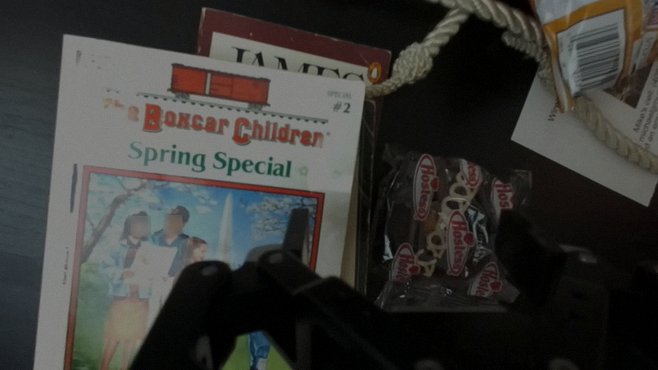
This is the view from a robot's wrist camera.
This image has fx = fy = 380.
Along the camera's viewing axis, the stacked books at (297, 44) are 21 cm out.
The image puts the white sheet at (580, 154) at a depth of 27 cm.
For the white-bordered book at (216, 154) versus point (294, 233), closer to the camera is point (294, 233).
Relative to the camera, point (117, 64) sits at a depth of 17 cm.
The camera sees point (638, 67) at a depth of 20 cm.
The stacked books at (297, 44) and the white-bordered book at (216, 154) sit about 8 cm from each other.
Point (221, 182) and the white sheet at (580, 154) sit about 25 cm from each other.
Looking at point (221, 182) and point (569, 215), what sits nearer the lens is point (221, 182).
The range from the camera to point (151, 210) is 17 cm.
